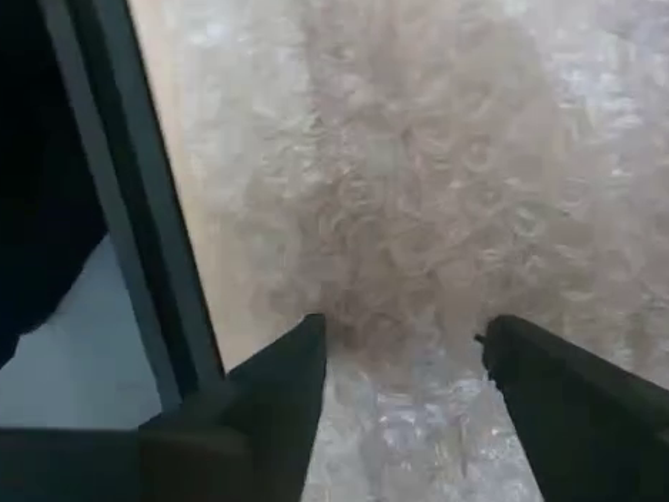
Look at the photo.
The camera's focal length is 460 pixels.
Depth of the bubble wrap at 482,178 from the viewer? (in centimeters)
From the lens, the bubble wrap at 482,178 is about 8.8 centimeters away.
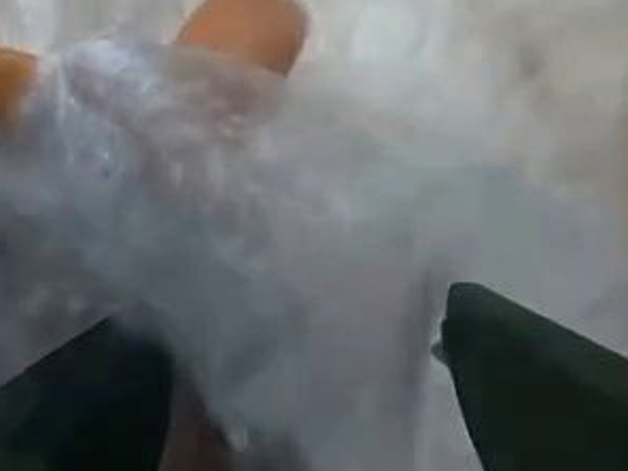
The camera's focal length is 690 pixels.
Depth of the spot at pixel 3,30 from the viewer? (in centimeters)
From the lens, the spot at pixel 3,30 is about 17.1 centimeters away.
